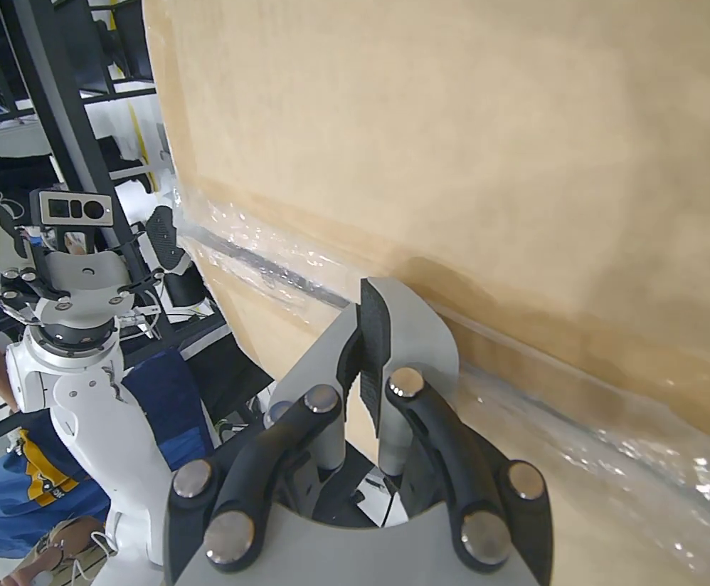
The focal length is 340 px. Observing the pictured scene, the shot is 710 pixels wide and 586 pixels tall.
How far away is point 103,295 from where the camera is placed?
289mm

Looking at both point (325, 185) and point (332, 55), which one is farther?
point (325, 185)

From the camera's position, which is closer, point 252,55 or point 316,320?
point 252,55

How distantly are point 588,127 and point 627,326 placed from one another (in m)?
0.05

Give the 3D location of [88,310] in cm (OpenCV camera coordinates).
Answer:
(-22.4, 1.6, 29.2)

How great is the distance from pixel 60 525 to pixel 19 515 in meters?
0.08

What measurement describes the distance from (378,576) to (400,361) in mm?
47

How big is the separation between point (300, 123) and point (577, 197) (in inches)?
3.77

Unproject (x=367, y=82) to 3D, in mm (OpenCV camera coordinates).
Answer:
(3, -61, 97)

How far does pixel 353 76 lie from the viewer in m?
0.10

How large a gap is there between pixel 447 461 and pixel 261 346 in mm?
189

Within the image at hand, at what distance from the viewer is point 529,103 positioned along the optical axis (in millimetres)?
71

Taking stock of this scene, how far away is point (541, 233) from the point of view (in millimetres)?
82

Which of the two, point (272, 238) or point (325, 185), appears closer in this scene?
point (325, 185)

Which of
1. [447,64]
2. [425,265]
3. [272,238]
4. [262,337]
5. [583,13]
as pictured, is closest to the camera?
[583,13]

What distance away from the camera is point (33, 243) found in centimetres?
25.6

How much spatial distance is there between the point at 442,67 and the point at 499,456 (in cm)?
9.2

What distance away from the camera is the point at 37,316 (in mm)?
274

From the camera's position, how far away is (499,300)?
9.9 centimetres

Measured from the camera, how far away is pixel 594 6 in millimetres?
55

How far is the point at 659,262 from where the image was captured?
2.63 inches

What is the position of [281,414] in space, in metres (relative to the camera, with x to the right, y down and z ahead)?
(-0.018, 0.029, 0.084)

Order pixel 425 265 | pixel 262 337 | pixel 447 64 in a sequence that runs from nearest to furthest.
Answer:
1. pixel 447 64
2. pixel 425 265
3. pixel 262 337
